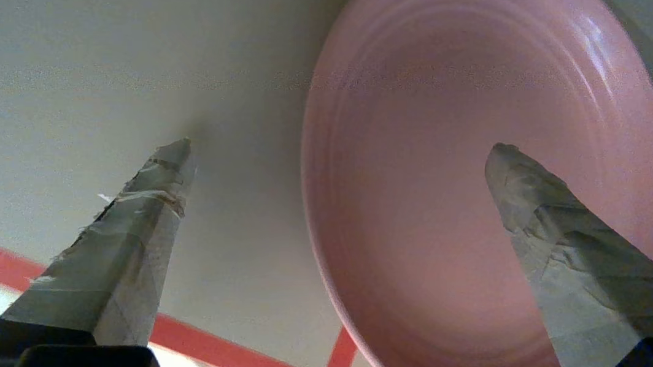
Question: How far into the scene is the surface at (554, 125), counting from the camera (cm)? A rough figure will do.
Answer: 20 centimetres

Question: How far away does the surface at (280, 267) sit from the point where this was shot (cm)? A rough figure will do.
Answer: 14 centimetres

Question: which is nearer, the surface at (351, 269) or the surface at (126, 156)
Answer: the surface at (126, 156)

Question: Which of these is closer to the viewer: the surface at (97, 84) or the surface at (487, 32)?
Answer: the surface at (97, 84)

